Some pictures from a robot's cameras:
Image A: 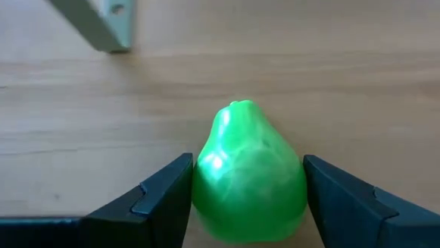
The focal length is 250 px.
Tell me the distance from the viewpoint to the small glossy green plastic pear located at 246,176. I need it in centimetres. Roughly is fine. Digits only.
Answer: 9
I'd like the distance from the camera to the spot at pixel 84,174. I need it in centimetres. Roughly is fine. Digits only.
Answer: 11
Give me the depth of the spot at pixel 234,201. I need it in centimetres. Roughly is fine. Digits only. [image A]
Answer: 8
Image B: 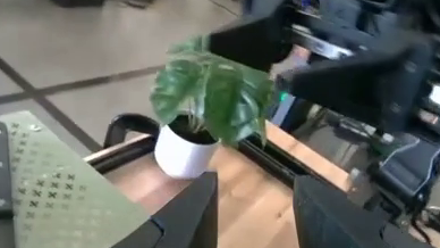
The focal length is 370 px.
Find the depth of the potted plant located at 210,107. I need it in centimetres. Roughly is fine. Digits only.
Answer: 46
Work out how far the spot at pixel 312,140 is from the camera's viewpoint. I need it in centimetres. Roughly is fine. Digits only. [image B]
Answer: 245
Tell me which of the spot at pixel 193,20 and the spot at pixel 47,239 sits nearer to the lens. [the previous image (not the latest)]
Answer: spot at pixel 47,239
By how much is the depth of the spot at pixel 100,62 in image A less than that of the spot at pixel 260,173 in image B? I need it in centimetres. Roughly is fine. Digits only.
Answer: 57
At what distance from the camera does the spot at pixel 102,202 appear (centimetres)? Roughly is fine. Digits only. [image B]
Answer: 30
